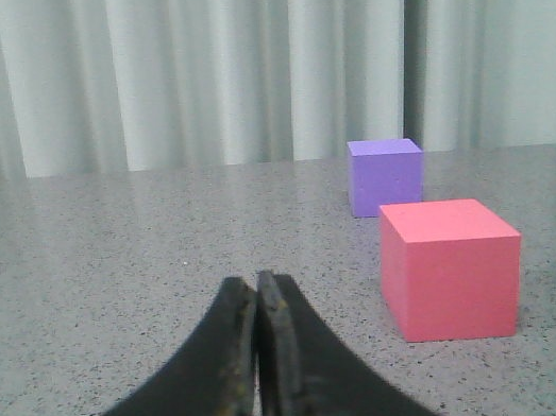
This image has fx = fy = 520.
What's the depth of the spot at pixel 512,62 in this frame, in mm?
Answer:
About 697 mm.
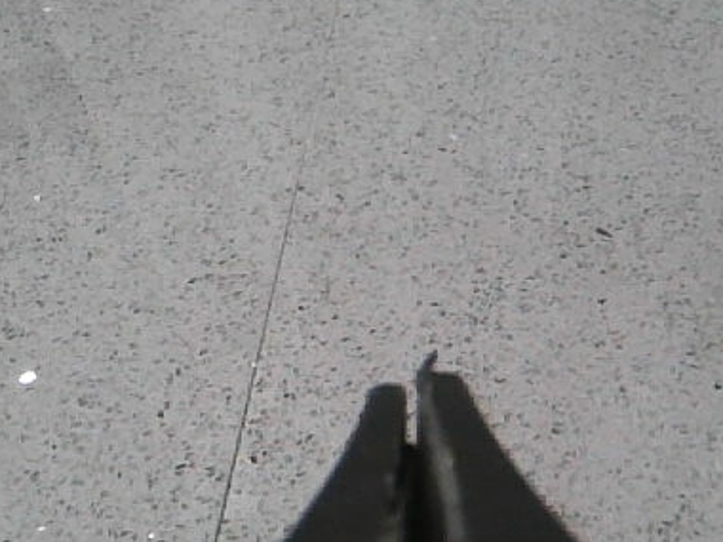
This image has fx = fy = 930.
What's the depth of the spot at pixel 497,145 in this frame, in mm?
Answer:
About 391 mm.
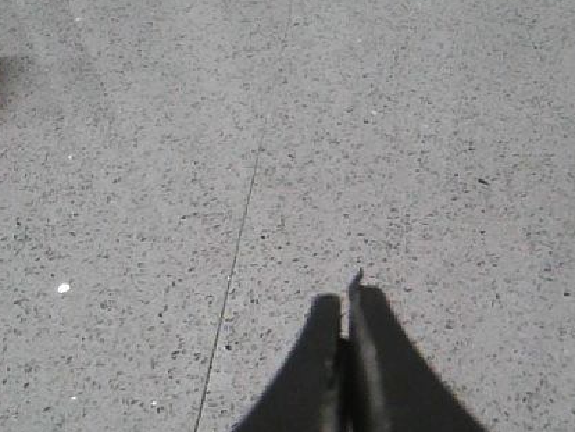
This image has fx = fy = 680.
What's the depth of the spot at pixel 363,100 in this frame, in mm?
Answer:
About 403 mm.
